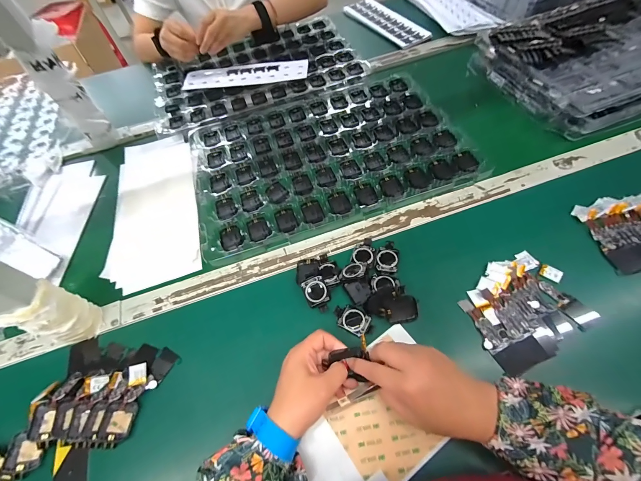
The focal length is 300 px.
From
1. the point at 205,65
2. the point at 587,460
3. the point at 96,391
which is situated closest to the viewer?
the point at 587,460

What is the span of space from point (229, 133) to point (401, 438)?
598 millimetres

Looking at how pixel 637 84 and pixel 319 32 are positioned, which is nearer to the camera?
pixel 637 84

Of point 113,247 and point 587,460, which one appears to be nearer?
point 587,460

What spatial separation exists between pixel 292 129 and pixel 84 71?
1.074m

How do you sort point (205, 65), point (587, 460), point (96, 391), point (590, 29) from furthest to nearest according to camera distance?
point (205, 65), point (590, 29), point (96, 391), point (587, 460)

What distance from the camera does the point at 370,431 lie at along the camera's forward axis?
1.082 feet

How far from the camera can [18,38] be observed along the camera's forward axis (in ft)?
1.544

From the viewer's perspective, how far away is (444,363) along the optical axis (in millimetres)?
303

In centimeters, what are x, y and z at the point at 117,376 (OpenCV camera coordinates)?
(-25.7, 17.2, 37.7)

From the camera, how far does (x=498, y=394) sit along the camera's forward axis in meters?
0.289

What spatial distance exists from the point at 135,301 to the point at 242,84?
1.724 feet

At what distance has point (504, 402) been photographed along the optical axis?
0.282 metres

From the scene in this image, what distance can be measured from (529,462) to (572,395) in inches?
3.39

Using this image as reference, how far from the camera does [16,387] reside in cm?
40.1

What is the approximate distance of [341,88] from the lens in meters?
0.665

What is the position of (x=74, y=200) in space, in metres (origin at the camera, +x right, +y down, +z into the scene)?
(-0.478, -0.078, 0.579)

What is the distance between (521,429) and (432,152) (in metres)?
0.422

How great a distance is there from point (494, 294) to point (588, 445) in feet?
0.556

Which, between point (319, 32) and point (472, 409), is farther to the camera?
point (319, 32)

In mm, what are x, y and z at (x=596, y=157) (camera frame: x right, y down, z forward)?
(462, -138, 497)

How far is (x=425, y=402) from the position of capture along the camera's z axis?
27.5 centimetres

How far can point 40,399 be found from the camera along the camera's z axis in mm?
361
